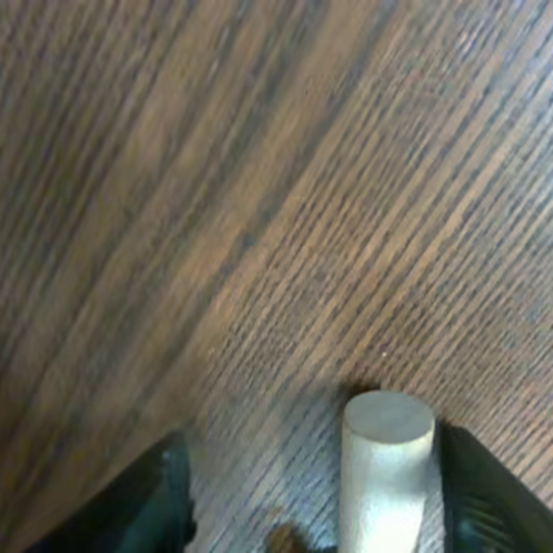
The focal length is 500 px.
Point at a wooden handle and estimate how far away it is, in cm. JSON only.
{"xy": [389, 421], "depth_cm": 8.4}
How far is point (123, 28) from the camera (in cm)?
8.3
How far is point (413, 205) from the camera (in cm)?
8.6
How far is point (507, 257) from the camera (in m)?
0.087
